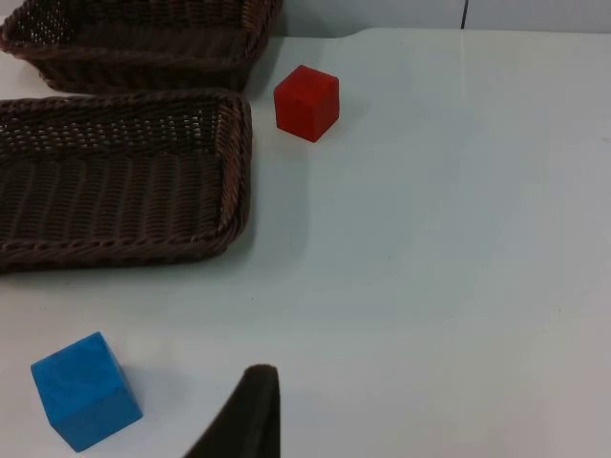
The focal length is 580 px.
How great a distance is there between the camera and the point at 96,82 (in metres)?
0.635

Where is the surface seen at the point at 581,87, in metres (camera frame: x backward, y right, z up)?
(-0.631, 0.298, 0.171)

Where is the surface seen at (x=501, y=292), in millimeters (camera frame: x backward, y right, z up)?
(-462, 156, -37)

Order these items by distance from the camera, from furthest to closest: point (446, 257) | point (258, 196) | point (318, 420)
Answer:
1. point (258, 196)
2. point (446, 257)
3. point (318, 420)

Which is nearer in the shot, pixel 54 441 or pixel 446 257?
pixel 54 441

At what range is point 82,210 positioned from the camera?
52.7 centimetres

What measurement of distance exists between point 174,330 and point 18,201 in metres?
0.209

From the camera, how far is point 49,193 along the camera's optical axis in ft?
1.782

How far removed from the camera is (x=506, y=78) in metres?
0.648

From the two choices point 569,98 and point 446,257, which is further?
point 569,98

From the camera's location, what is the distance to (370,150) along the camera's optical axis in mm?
582

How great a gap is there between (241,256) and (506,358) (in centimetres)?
22.7

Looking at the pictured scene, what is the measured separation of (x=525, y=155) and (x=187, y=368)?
0.374 m

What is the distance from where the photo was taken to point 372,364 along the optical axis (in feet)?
1.400

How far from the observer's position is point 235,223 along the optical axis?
0.449 meters

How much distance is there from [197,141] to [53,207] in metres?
0.144

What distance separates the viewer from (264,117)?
62.5cm

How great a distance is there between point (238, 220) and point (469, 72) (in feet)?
1.186

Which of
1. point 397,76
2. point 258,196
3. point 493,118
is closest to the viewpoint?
point 258,196

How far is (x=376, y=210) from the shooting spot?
52.8 centimetres

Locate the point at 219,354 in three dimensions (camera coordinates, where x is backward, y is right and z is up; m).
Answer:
(-0.439, -0.064, -0.082)

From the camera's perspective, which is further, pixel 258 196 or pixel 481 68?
pixel 481 68

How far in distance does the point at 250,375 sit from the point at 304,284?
1.215ft
